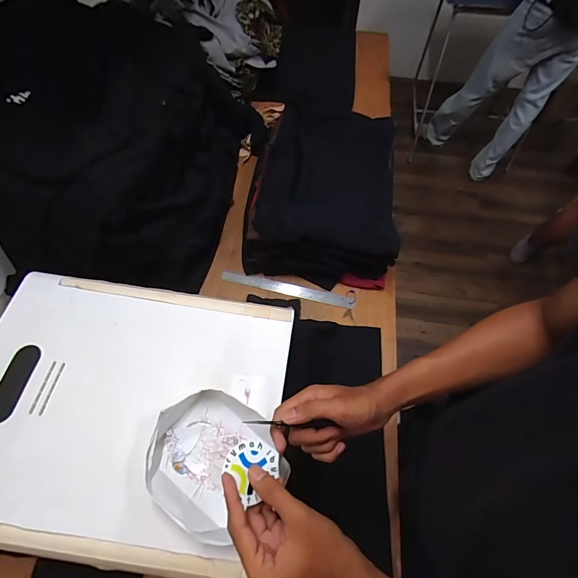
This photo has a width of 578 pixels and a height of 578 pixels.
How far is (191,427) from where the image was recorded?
1.703ft

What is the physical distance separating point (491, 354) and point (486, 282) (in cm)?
153.5

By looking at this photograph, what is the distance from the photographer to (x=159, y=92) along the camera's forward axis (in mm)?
715

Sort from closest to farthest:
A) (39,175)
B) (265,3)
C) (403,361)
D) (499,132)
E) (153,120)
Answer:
(39,175) < (153,120) < (265,3) < (403,361) < (499,132)

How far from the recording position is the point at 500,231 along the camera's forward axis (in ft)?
6.42

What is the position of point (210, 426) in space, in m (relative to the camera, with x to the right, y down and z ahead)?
(-0.118, 0.207, 0.523)

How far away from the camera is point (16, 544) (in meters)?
0.45

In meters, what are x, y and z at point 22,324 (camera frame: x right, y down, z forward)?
(-0.453, 0.061, 0.590)

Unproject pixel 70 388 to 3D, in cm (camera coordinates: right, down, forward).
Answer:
(-34.8, 15.9, 55.2)

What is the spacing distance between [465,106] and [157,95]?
189.5 cm

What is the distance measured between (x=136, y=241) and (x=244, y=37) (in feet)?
2.47

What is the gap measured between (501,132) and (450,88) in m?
0.68

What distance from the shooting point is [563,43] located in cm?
154.2

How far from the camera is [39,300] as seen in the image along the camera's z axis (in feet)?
2.00

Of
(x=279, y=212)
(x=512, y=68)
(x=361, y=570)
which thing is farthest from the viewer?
(x=512, y=68)

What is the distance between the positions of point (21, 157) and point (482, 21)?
2.16m

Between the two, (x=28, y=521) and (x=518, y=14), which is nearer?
(x=28, y=521)

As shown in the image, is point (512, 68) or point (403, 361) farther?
point (512, 68)

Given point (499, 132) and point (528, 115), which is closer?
point (528, 115)

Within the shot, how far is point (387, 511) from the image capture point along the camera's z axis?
2.066 ft

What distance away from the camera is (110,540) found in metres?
0.46

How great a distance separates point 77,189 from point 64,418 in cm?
38.5

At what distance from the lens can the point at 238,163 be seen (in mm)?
1034
